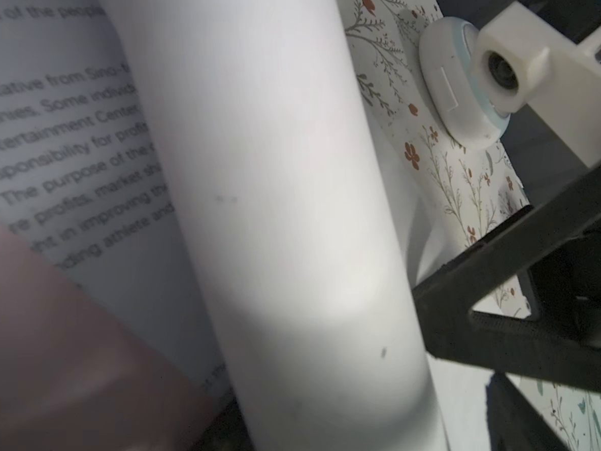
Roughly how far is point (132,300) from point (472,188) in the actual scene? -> 247 millimetres.
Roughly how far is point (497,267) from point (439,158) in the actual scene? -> 166 millimetres.
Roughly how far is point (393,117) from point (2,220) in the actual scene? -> 178 millimetres.
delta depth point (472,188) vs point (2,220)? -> 172 millimetres.
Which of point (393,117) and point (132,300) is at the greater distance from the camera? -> Point (393,117).
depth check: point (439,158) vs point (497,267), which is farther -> Point (439,158).
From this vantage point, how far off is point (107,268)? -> 96 millimetres.
